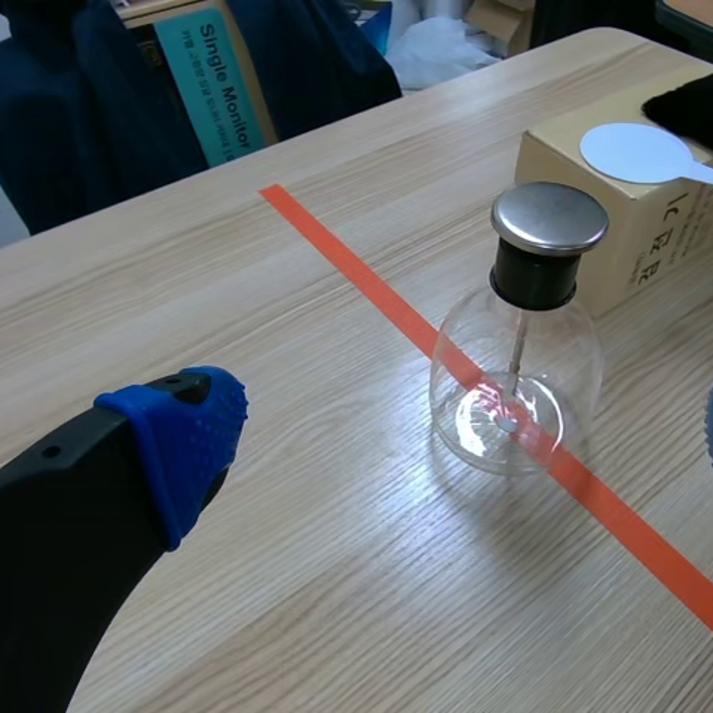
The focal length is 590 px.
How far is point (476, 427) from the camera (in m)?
0.314
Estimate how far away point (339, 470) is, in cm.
34.2
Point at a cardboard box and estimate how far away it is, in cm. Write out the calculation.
Pixel: (190, 40)
Edge pixels: (170, 89), (247, 50)
Apparent size = √((247 − 170)² + (89 − 50)²) = 86 px
True size ≈ 8.4 cm
Depth = focal length × true size ÷ apparent size = 590 × 8.4 ÷ 86 = 57.6 cm
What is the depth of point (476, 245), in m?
0.470
